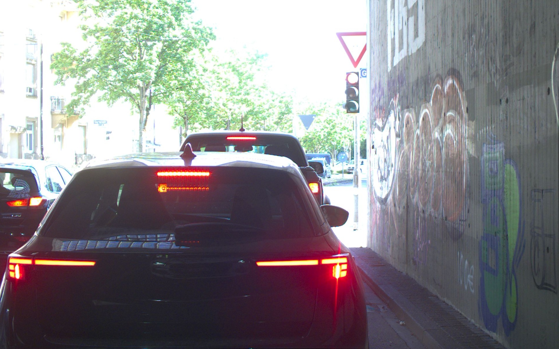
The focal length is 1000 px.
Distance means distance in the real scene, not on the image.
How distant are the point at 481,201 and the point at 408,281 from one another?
3.34 meters

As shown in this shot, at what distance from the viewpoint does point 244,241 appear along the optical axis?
4.42 m

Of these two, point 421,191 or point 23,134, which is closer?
point 421,191

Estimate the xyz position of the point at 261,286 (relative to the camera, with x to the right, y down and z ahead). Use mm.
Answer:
(-72, 498, 4337)

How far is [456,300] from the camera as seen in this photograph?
950 cm

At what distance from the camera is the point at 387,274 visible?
40.4ft

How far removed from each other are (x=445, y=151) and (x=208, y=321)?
616 centimetres

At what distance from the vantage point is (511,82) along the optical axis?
24.2 feet

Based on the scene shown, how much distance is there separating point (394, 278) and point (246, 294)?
7.81 meters

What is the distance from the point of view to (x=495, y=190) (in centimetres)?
800

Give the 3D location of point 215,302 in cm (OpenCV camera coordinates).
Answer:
(-26, 56, 427)

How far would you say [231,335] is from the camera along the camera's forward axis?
4.32 meters

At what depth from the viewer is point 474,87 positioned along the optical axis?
867cm

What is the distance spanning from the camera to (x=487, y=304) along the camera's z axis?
817 cm

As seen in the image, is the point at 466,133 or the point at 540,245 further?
the point at 466,133

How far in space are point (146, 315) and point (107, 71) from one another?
54362 mm

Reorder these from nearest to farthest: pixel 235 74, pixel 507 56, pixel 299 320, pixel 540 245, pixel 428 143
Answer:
pixel 299 320, pixel 540 245, pixel 507 56, pixel 428 143, pixel 235 74

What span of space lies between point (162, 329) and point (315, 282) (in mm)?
687

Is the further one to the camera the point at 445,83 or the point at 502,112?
the point at 445,83

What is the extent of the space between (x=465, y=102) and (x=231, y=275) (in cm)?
525

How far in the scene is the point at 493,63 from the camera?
794cm

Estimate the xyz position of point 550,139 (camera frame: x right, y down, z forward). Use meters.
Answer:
(1.76, -0.20, 6.44)

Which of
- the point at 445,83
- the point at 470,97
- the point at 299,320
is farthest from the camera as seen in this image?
the point at 445,83
